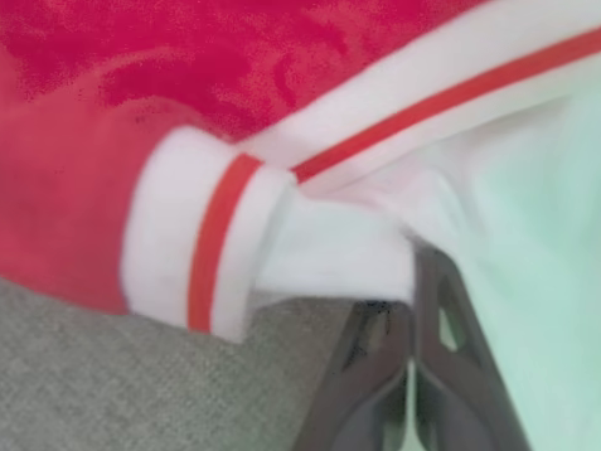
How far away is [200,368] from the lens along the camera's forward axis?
0.131 m

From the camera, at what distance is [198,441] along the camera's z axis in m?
0.131

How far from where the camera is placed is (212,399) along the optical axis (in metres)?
0.131

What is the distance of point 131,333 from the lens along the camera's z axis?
0.133 meters

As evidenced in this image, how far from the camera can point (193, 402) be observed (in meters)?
0.131

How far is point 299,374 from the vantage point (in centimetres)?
12.9

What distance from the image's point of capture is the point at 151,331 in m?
0.133

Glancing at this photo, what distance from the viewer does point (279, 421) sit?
128 millimetres
